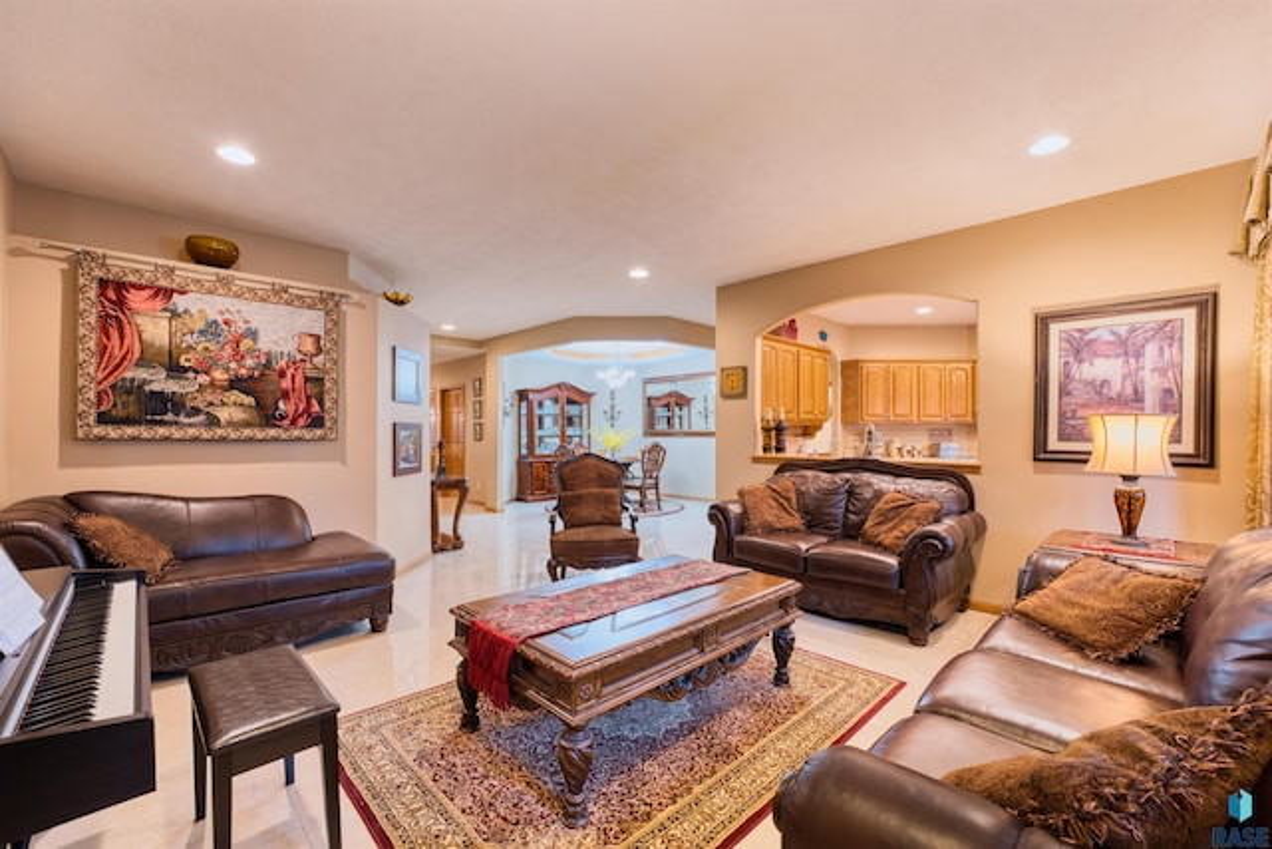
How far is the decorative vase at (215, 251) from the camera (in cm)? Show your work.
Endpoints: (183, 246), (240, 256)
Physical size ~ 37.9 cm
Size in pixels = sqrt((240 - 183)**2 + (256 - 246)**2) = 58 px
Focal length ~ 530 px
Depth = focal length * physical size / size in pixels = 530 * 37.9 / 58 = 346.3 cm
